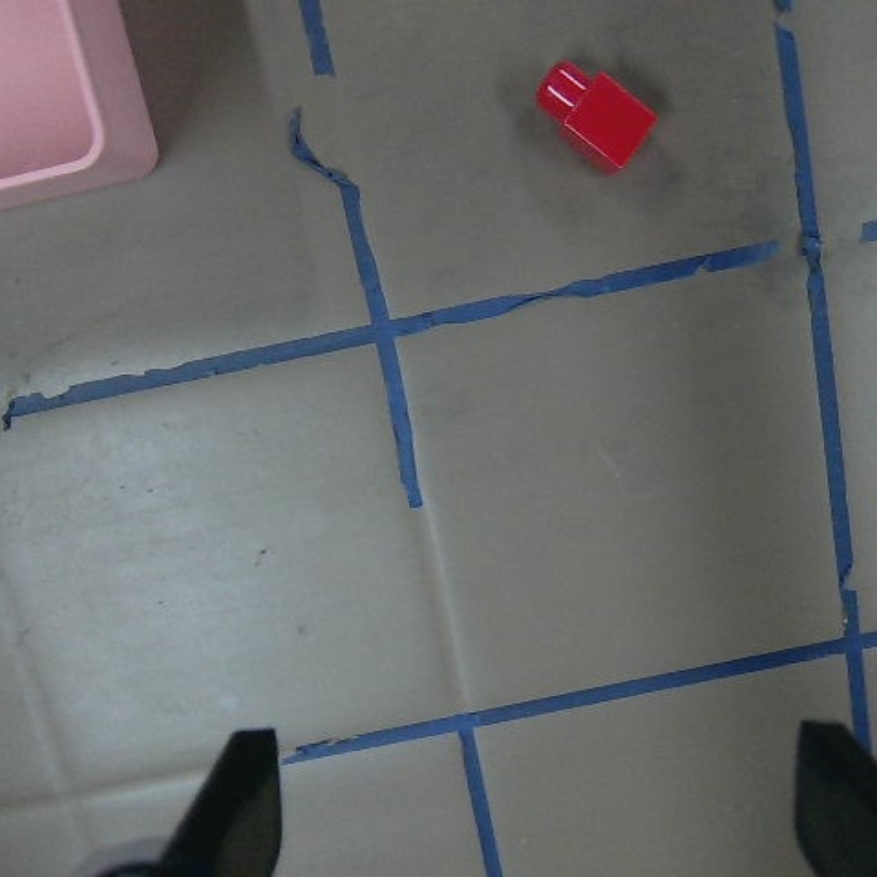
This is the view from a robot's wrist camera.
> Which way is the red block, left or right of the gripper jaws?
right
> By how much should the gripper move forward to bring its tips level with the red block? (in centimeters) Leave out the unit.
28.1
